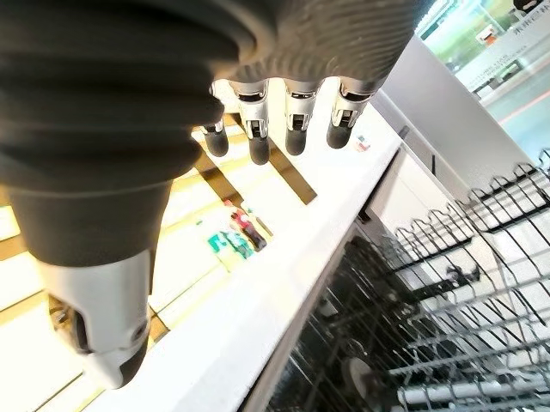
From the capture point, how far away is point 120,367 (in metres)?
0.077

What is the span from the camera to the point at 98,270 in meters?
0.064

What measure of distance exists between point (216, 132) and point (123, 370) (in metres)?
0.132

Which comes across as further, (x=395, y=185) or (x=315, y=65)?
(x=395, y=185)

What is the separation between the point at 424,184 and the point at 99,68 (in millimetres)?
1073

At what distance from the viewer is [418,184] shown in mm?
900

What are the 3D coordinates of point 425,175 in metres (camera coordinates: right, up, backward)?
(0.612, 0.164, -1.019)

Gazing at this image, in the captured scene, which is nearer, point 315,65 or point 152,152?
point 152,152

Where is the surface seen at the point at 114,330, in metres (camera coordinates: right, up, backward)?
(-0.039, -0.029, -0.072)

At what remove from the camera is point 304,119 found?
0.169m

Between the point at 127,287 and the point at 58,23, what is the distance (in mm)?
55

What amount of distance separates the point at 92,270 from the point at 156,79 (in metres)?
0.045

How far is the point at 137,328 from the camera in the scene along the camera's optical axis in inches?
2.98

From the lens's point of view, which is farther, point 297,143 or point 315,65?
point 297,143

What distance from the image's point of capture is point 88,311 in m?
0.067

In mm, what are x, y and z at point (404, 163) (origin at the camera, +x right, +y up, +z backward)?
(496, 195, -950)

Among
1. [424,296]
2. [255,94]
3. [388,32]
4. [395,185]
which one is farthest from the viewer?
[395,185]

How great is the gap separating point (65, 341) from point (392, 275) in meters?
0.614

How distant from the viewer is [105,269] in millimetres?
64

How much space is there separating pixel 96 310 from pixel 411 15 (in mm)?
110

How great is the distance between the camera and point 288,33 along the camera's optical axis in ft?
0.233

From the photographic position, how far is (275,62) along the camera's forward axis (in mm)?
83

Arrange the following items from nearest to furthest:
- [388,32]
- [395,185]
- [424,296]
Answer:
[388,32] → [424,296] → [395,185]
